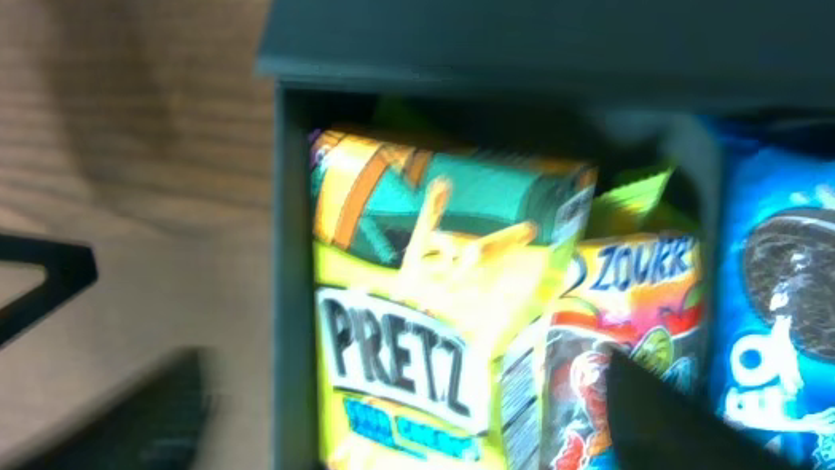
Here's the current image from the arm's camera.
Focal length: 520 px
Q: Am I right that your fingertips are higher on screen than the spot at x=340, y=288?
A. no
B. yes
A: A
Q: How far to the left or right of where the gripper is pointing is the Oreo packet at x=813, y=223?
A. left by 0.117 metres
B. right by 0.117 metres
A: B
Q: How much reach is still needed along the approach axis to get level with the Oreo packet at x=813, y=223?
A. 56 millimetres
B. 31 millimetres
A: A
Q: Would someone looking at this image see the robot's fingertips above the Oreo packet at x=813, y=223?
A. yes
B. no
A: B
